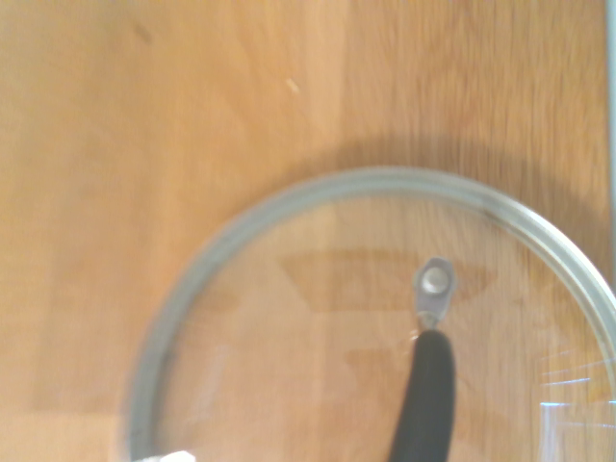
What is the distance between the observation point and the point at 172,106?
255 mm

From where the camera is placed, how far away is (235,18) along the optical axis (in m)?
0.259

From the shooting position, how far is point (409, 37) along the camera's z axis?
255mm

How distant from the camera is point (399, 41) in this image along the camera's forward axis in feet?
0.837

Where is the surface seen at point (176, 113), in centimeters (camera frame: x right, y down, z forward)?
(-5.8, -4.9, 25.5)

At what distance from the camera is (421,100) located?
0.825 feet

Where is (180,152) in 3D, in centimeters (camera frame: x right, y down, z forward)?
(-5.5, -3.1, 25.2)

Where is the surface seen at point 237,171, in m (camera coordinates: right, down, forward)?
(-0.031, -0.023, 0.250)

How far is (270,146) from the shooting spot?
0.826ft

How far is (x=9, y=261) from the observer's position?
24.9 cm

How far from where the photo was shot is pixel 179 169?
251mm

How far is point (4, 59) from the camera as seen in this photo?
0.847 feet
